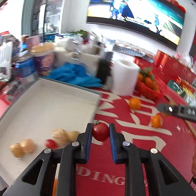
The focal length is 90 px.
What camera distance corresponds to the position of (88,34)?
1.53 m

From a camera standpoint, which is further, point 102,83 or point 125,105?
point 102,83

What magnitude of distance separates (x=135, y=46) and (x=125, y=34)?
0.990 ft

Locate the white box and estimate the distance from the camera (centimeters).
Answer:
(45,105), 21.7 centimeters

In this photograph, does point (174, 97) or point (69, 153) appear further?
point (174, 97)

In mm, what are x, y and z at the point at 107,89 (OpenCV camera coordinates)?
(30, -29, 300)

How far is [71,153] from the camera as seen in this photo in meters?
0.06

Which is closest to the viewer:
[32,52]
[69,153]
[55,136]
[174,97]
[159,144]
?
[69,153]

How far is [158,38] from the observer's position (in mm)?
1220

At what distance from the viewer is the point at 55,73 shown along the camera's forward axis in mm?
272

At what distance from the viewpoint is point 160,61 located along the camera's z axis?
1182 millimetres

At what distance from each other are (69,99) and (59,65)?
14.2cm

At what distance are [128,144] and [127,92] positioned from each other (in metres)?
0.23

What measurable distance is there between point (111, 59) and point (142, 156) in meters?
0.30

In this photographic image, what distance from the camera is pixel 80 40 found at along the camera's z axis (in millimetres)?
247

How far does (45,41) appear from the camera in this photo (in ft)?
5.23

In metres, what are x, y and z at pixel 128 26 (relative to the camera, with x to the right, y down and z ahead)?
(0.555, -1.332, 1.262)

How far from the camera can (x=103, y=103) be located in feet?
0.85

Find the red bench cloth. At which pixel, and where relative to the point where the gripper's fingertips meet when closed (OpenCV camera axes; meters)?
[153, 138], offset (0.140, 0.059, 0.062)

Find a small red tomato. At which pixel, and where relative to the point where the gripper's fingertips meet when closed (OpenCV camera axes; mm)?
[100, 133], offset (0, 0, -24)
